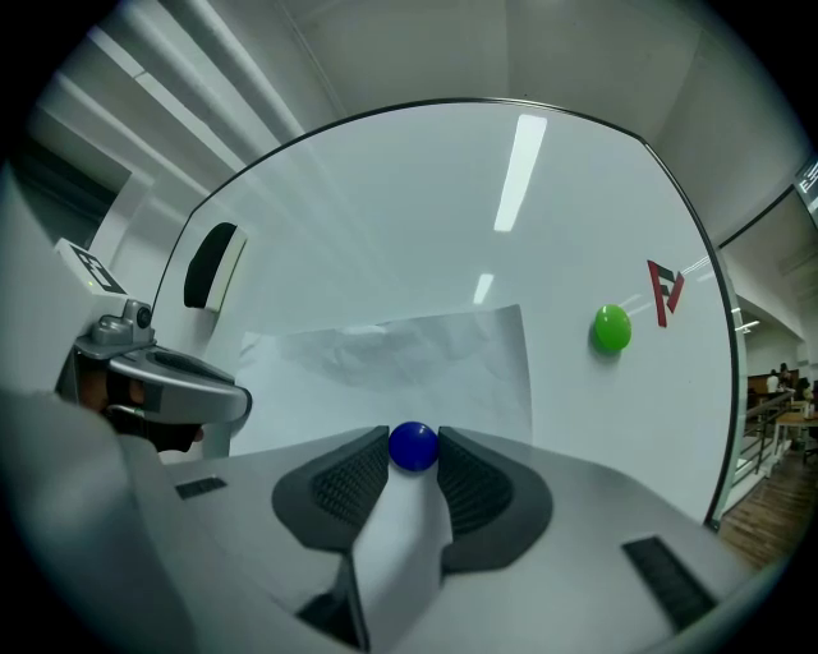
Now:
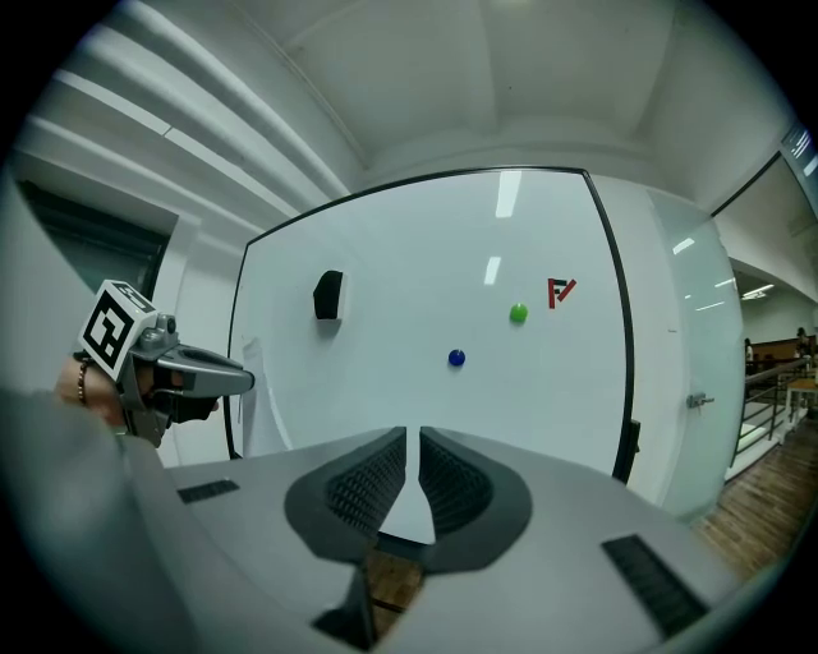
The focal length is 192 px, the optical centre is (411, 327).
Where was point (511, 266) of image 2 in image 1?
[580, 220]
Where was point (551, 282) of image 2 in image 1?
[654, 270]
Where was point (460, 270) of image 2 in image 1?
[462, 212]
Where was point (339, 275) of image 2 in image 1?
[229, 233]
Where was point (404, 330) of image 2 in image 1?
[305, 347]
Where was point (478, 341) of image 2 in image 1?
[502, 408]
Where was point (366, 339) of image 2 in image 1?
[241, 355]
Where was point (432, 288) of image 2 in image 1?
[388, 247]
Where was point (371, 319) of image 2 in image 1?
[255, 315]
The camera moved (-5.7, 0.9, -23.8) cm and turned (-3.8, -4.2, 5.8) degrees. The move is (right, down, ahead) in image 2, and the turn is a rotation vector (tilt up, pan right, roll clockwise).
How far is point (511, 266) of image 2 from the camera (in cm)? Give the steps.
Same point in image 1: (580, 220)
Lens distortion: too large to triangulate
Depth ≈ 33.7 cm
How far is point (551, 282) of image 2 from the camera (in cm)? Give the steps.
Same point in image 1: (654, 270)
Lens distortion: too large to triangulate
Depth ≈ 31.1 cm
